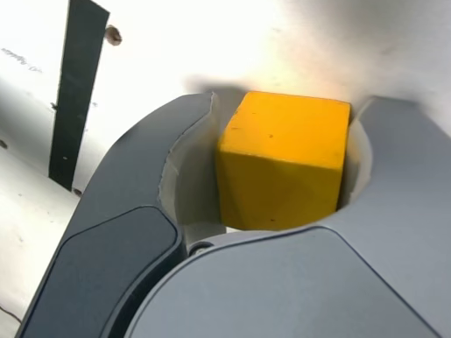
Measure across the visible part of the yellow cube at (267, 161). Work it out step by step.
True span: about 3.9 cm
Edge pixels: (215, 156), (341, 170)
Span in pixels = sqrt((341 - 215)^2 + (170 - 156)^2) = 127 px
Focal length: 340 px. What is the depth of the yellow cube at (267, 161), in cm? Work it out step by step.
Depth = focal length * true span / span in pixels = 340 * 3.9 / 127 = 10.4 cm
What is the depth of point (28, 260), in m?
0.361
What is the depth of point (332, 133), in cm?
11.1
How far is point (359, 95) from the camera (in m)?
0.125
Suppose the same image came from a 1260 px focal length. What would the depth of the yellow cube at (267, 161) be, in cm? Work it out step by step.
Depth = focal length * true span / span in pixels = 1260 * 3.9 / 127 = 38.7 cm
